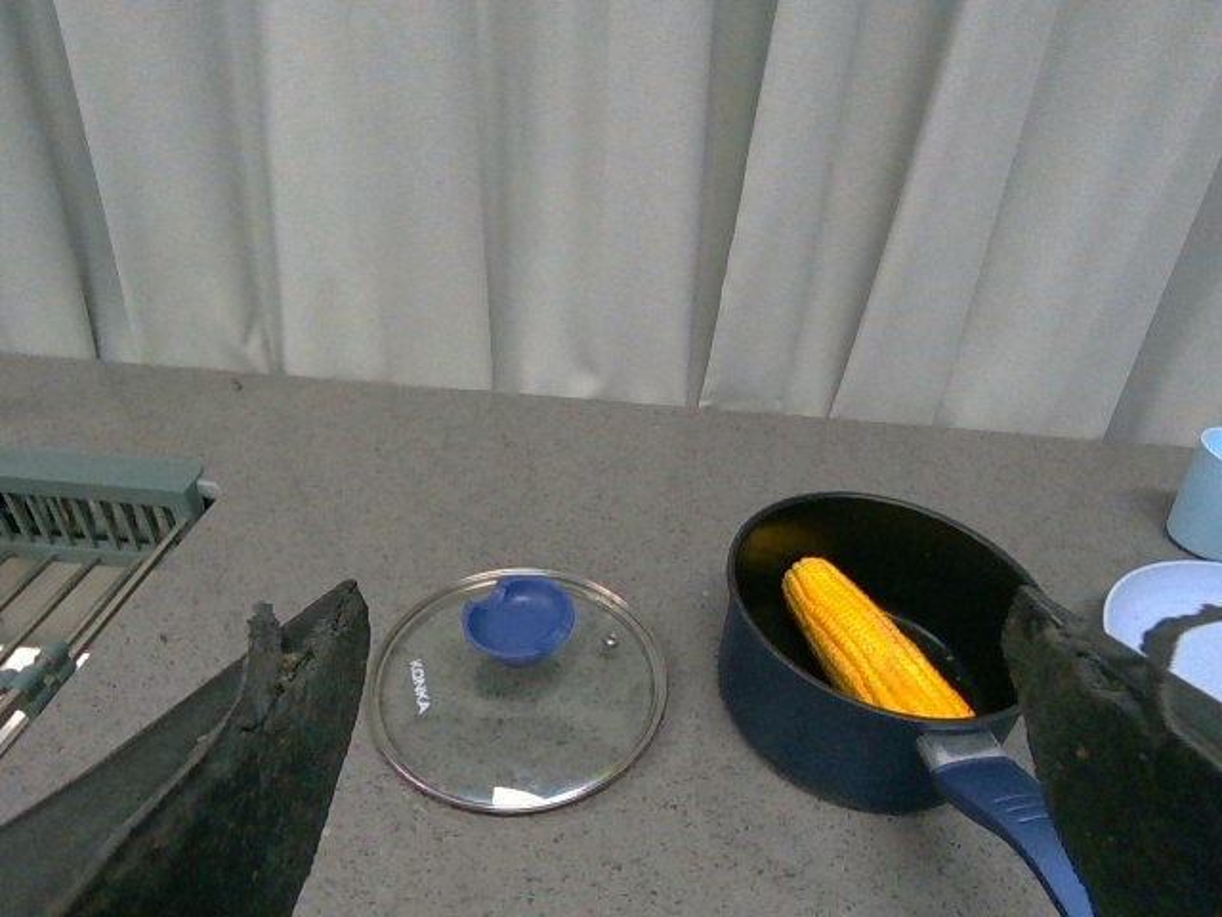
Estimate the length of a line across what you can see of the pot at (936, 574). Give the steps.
Actual size ≈ 15.9 cm
Opposite edges: (871, 810), (998, 549)
Apparent size = √((998 − 871)² + (810 − 549)²) = 290 px
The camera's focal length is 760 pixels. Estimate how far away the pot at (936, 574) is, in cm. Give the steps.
Distance = focal length × actual size / apparent size = 760 × 15.9 / 290 = 41.7 cm
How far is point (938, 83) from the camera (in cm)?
55.2
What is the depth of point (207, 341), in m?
0.727
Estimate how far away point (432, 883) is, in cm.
34.5
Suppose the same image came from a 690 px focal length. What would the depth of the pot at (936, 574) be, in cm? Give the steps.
Distance = focal length × actual size / apparent size = 690 × 15.9 / 290 = 37.8 cm
